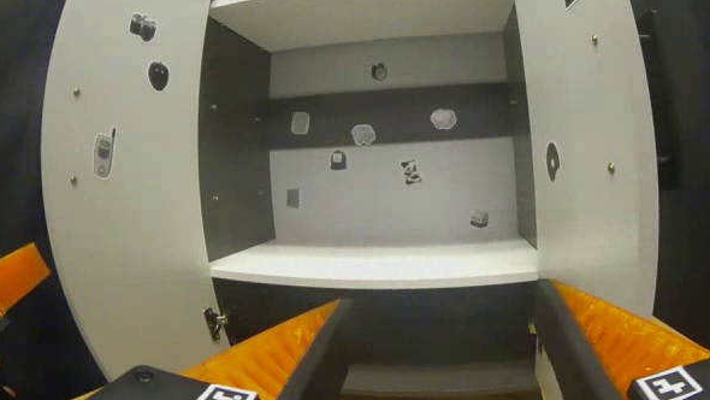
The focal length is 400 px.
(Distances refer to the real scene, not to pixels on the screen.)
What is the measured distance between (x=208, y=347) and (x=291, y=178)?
0.433 m

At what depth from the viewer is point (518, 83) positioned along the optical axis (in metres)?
0.553

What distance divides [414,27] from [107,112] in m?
0.548

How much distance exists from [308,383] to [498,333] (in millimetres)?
698

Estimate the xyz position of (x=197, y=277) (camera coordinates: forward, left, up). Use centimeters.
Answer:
(53.3, 23.6, -13.8)

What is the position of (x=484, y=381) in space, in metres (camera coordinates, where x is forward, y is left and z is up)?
(0.533, -0.185, -0.341)

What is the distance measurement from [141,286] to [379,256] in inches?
15.07

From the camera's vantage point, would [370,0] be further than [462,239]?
No

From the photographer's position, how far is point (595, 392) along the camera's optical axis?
74 mm

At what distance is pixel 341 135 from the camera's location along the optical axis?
0.774 metres

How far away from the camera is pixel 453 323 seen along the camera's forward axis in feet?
2.486

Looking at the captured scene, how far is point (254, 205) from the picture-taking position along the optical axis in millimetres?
743

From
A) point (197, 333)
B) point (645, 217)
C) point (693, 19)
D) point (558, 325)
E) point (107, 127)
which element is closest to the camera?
point (558, 325)

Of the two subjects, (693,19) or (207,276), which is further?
(693,19)

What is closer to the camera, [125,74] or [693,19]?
[125,74]

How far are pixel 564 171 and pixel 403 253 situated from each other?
1.205 feet

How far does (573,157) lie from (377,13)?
0.448 meters

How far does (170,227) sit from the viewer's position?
481mm

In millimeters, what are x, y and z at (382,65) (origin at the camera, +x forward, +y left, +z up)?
(732, -49, 306)

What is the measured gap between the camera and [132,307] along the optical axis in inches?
15.61

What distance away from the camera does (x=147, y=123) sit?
42.8 centimetres

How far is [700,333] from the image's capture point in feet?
2.423

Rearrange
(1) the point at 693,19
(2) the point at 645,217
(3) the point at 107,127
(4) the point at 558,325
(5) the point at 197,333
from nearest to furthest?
(4) the point at 558,325 < (2) the point at 645,217 < (3) the point at 107,127 < (5) the point at 197,333 < (1) the point at 693,19
